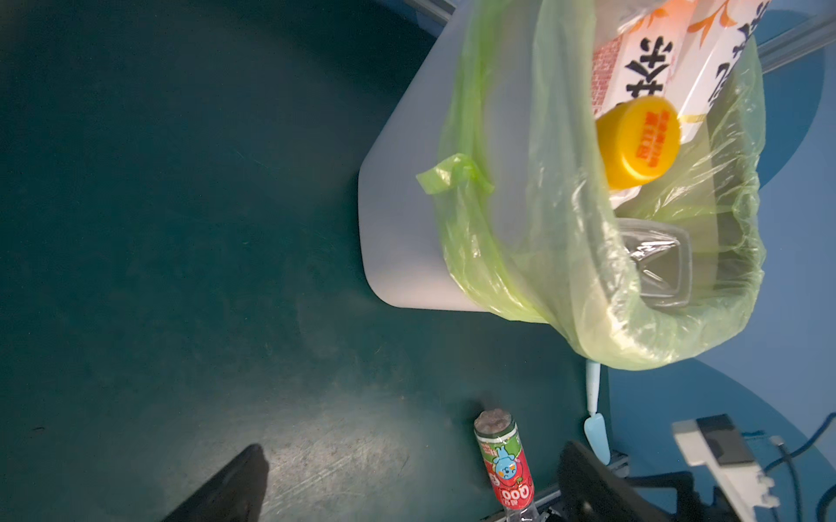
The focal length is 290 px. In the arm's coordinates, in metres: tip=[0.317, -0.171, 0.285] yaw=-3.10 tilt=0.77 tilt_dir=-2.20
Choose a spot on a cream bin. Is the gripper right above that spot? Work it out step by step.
Cream bin: at (407, 203)
Where the gripper would land: (284, 357)
Gap right in the image ~ 0.069 m
Gap up in the image ~ 0.129 m
Image right, in the arm's axes = (cos(yaw), sin(yaw)) = (cos(-3.10), sin(-3.10)) = (-0.999, -0.042)
Image up, in the arm's axes = (-sin(yaw), cos(yaw)) = (0.042, -0.999)
Move = gap right * image right + gap up * image up = 0.069 * (-0.999, -0.042) + 0.129 * (0.042, -0.999) = (-0.064, -0.132) m
New position = tip + move = (0.317, -0.171) + (-0.064, -0.132) = (0.253, -0.303) m
Length of the move = sqrt((-0.064)**2 + (-0.132)**2) = 0.147 m
Lined up (within 0.02 m)? 0.147 >= 0.02, so no
